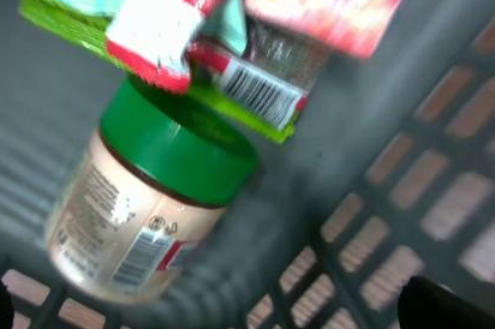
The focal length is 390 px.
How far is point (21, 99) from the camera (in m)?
0.202
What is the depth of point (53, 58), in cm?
19.5
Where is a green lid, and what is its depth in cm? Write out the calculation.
Pixel: (162, 130)
Opposite edges: (113, 100), (242, 182)
Size in pixels = sqrt((242 - 113)^2 + (182 - 100)^2) = 153 px
Real size ≈ 6.0 cm
Distance from the camera = focal length * real size / size in pixels = 390 * 6.0 / 153 = 15.3 cm
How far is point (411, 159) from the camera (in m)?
0.170
